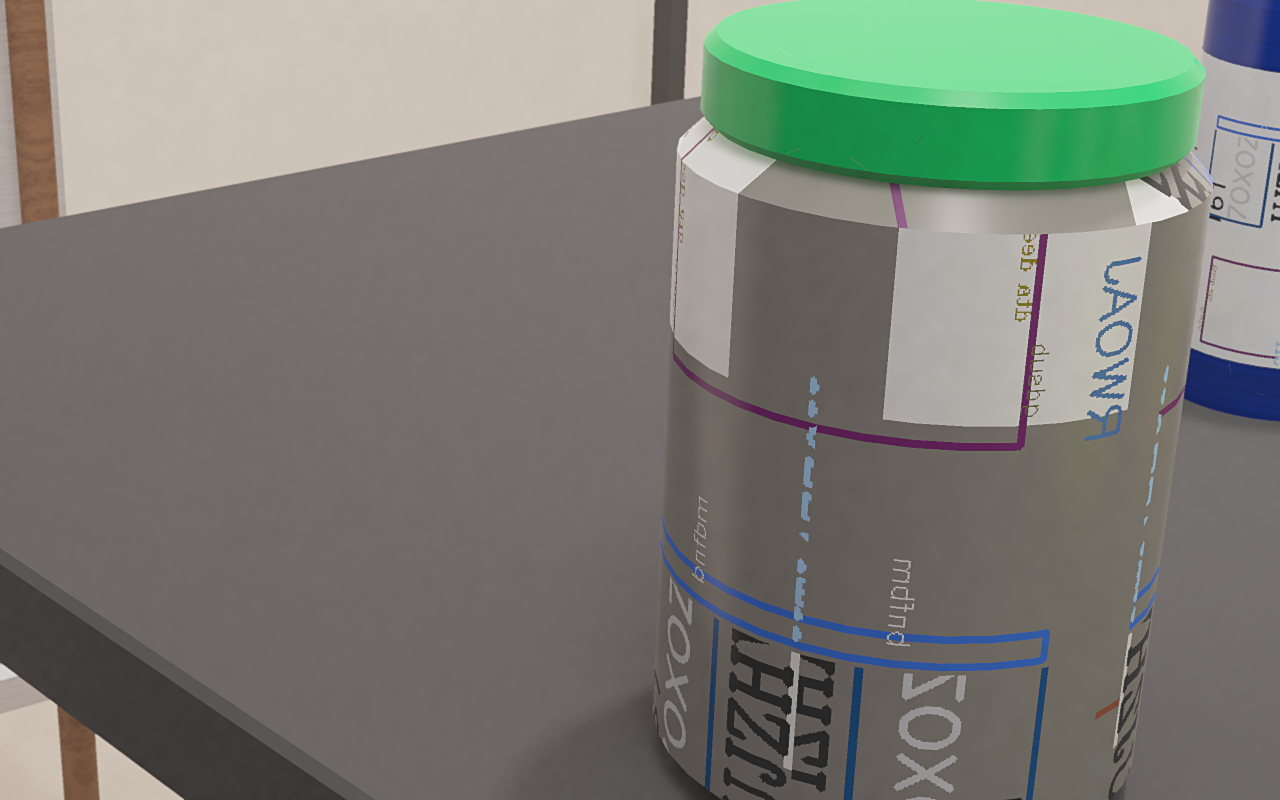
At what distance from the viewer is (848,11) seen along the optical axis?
1.169 ft

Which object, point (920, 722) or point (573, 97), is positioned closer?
point (920, 722)

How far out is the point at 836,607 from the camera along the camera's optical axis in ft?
1.08

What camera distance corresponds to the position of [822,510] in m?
0.32

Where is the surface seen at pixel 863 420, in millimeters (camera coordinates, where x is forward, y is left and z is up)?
(316, -34, -3)

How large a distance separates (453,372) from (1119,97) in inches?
11.27

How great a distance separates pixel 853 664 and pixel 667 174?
45.2 cm

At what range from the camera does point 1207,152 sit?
54.1 cm

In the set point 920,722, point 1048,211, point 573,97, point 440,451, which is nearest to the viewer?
point 1048,211

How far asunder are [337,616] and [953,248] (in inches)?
6.95

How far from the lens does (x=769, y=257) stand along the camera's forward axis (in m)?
0.32

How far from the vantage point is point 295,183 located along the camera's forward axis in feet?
2.41

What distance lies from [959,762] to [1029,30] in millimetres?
123

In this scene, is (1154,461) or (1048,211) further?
(1154,461)

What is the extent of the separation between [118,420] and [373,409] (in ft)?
0.21

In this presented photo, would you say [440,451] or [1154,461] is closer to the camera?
[1154,461]

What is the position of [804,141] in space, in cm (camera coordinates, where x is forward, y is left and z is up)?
(31.0, -2.5, 3.9)

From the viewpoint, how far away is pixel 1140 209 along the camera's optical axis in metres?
0.31

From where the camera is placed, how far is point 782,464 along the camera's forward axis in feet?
1.07

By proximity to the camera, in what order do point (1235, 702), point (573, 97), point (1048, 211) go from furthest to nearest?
1. point (573, 97)
2. point (1235, 702)
3. point (1048, 211)

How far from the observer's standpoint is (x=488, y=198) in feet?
2.38

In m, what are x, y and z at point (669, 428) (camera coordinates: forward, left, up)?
(0.354, -0.005, -0.005)

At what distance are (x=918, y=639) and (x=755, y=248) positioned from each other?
0.07 m
